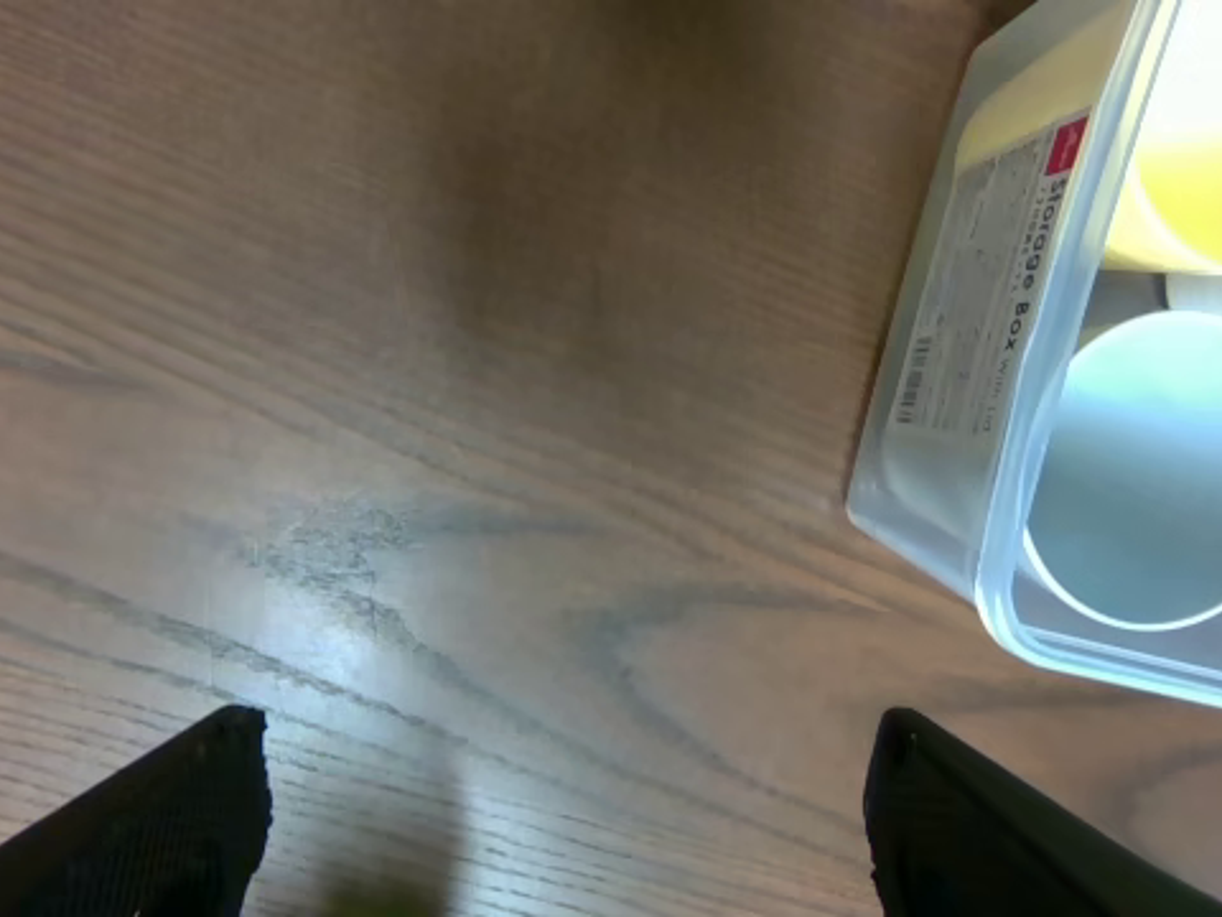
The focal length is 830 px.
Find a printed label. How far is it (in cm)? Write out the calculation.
Pixel: (989, 266)
Edge pixels: (944, 433), (1024, 140)
Span in pixels = sqrt((1024 - 944)^2 + (433 - 140)^2) = 304 px
Physical span: about 7.5 cm
Distance = focal length * physical span / span in pixels = 830 * 7.5 / 304 = 20.5 cm
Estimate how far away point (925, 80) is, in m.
0.263
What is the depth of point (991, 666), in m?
0.293
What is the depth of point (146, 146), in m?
0.240
